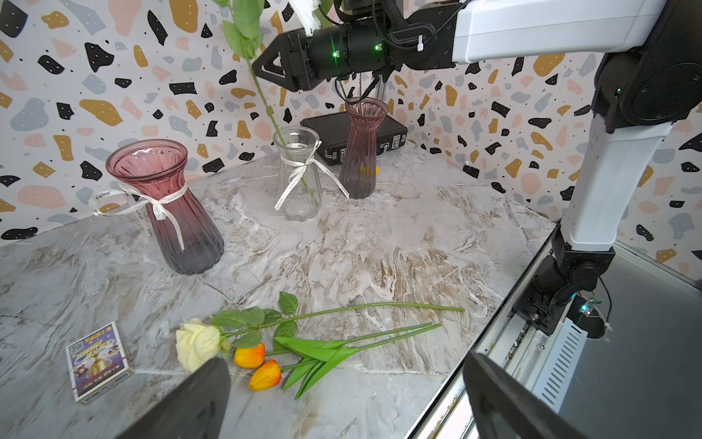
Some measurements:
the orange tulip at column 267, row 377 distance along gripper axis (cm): 15.9
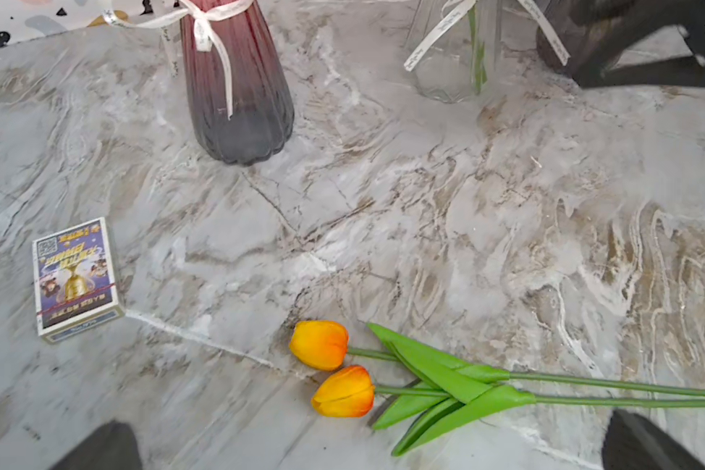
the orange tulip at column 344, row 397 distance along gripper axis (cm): 17.8
